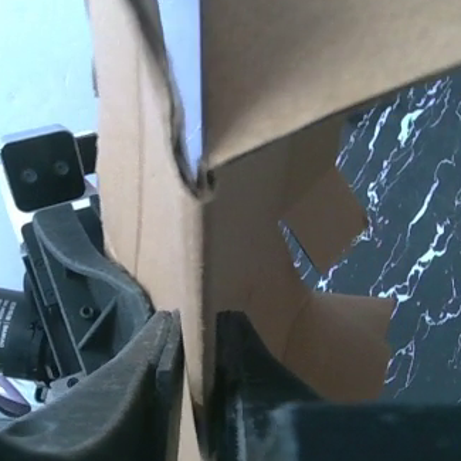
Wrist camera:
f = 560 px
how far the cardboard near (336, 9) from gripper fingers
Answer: Around 8.8 centimetres.
